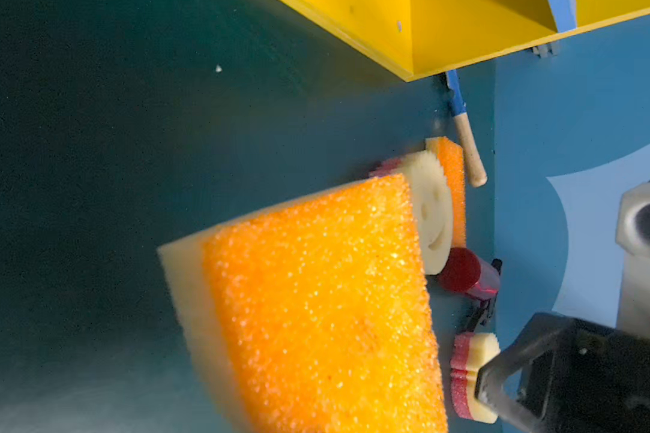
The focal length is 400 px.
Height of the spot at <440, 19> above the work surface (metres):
0.042
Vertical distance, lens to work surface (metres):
0.163
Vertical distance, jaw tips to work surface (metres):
0.102
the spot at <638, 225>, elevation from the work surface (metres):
0.171
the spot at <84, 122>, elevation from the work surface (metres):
0.000
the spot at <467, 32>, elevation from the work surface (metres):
0.064
